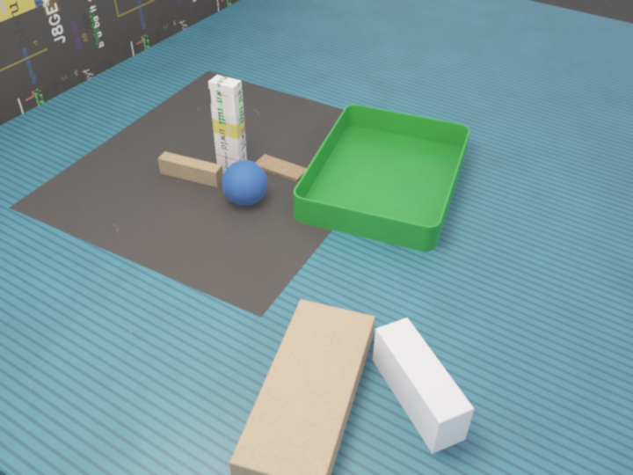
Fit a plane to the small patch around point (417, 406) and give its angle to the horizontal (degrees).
90

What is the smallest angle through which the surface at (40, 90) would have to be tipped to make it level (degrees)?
90

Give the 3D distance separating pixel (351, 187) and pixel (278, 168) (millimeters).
105

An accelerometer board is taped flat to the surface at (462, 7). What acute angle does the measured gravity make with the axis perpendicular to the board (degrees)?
0

